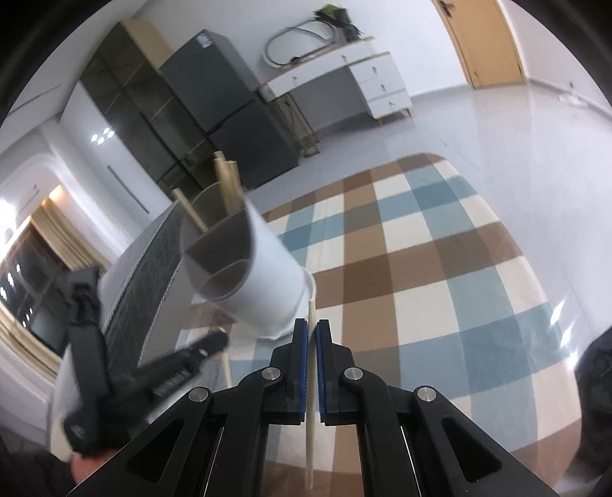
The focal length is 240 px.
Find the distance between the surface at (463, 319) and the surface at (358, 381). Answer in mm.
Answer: 173 mm
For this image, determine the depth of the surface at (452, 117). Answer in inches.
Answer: 46.2 in
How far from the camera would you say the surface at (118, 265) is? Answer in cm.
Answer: 110.0 cm
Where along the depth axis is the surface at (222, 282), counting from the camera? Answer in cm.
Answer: 23.8 cm
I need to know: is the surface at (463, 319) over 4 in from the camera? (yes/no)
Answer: Yes
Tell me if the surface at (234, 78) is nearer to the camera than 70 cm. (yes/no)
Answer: No
